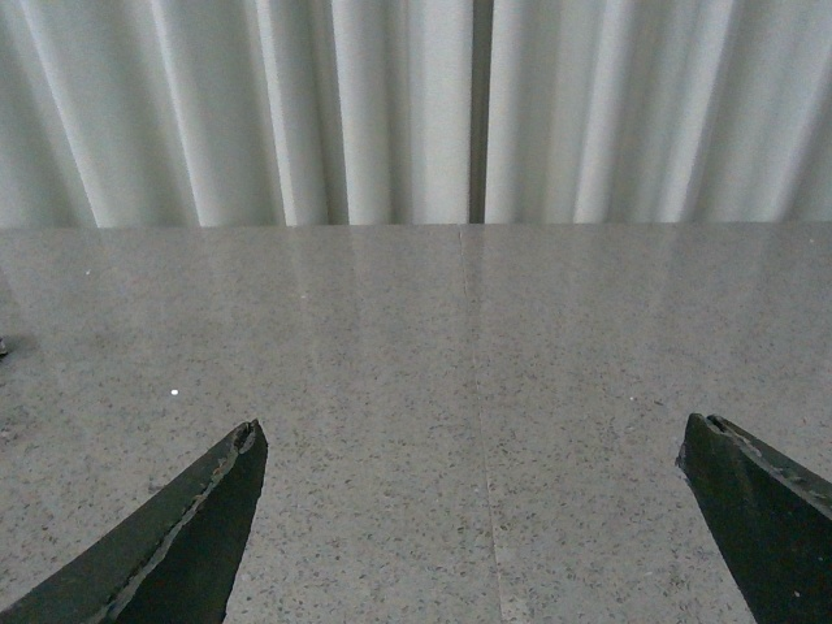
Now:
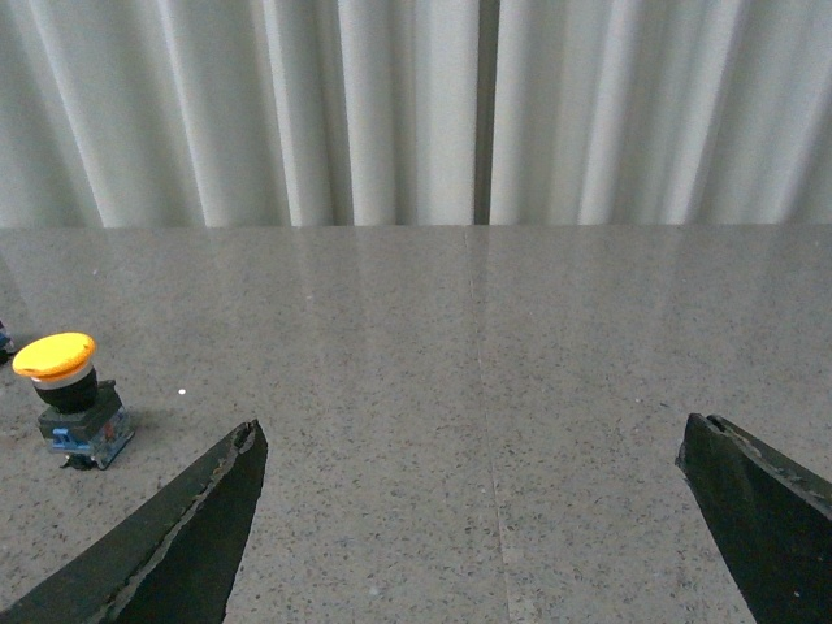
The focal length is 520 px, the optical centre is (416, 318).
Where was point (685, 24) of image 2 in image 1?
[679, 21]
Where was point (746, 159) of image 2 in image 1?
[741, 157]
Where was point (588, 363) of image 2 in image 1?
[582, 361]
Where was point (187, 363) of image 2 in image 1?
[180, 363]
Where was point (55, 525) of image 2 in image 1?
[44, 528]
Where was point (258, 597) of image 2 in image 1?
[248, 598]
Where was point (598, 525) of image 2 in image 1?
[591, 524]
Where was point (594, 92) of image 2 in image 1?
[589, 91]
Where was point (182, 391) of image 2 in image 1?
[175, 392]
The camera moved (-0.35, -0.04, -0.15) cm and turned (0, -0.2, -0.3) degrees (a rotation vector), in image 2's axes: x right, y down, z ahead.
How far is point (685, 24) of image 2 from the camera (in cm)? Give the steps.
Same point in image 1: (679, 21)
Lens distortion: small
Corrected for the turn = (679, 21) rotated by (0, 0.2, 0.3) degrees = (683, 22)
Shift in x = 683 − 685 = -2 px, too small to triangulate
Depth by eye ≈ 56.6 cm
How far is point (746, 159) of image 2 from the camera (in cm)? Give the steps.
Same point in image 1: (741, 157)
Lens distortion: small
Corrected for the turn = (741, 157) rotated by (0, 0.2, 0.3) degrees = (744, 158)
Shift in x = 744 − 746 = -2 px, too small to triangulate
Depth by eye ≈ 63.9 cm
